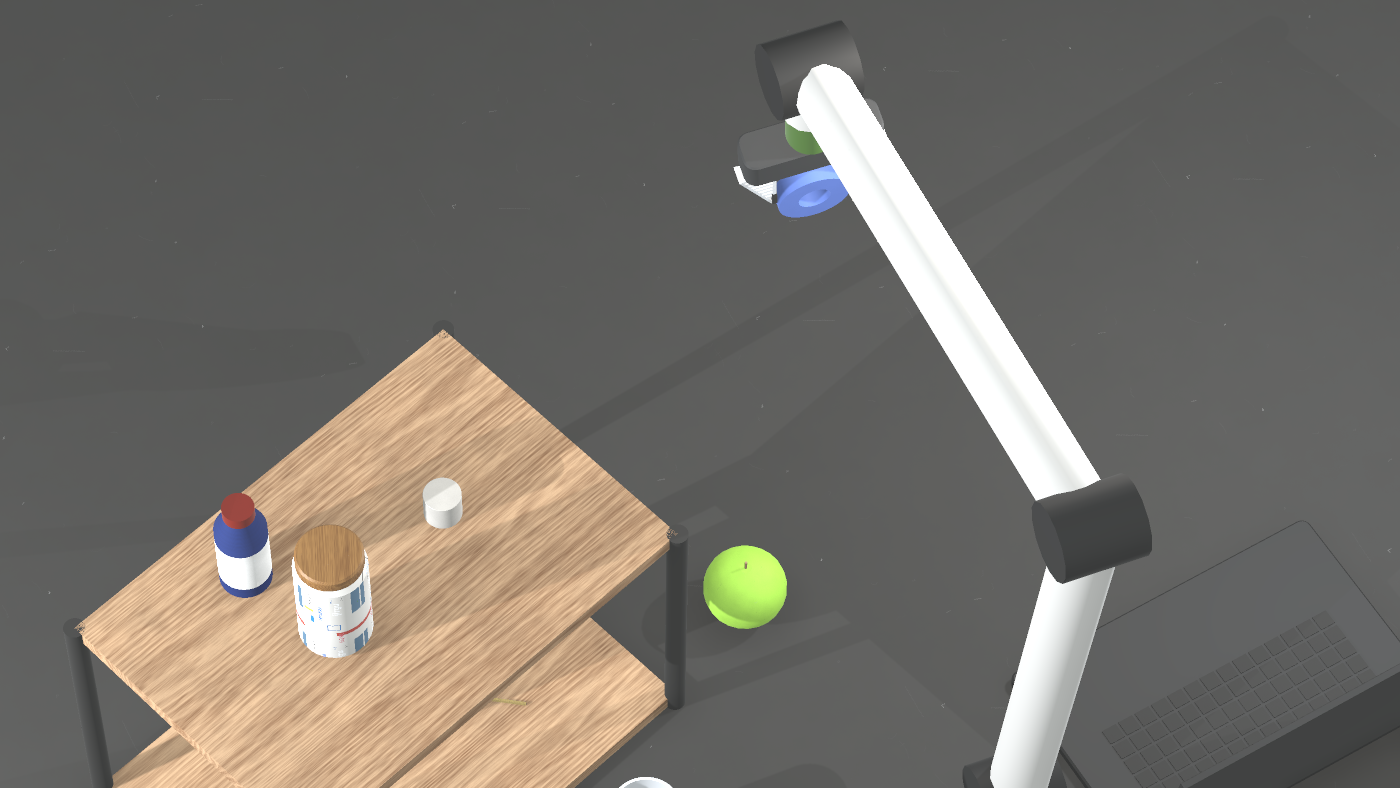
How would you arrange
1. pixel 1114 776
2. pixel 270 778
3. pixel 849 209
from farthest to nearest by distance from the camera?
pixel 849 209 > pixel 1114 776 > pixel 270 778

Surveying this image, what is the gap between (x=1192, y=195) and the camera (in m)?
5.387

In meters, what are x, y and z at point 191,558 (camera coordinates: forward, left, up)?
(4.775, 0.465, -0.151)

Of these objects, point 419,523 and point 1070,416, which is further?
point 1070,416

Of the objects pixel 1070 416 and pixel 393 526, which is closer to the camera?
pixel 393 526

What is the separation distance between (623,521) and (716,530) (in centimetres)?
37.7

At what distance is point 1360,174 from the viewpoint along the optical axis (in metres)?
5.404

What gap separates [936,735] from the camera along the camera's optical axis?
16.562 feet

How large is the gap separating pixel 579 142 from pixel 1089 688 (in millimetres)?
821

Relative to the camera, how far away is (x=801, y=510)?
5.181m

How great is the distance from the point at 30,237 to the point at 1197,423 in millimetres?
1205

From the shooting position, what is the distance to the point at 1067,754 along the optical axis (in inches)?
197.85

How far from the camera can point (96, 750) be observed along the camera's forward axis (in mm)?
4913

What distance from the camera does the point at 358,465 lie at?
4830mm

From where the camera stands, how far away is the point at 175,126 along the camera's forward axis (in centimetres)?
541.8

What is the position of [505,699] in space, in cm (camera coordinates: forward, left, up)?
(504.1, 18.8, -29.5)

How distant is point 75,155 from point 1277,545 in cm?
130.2
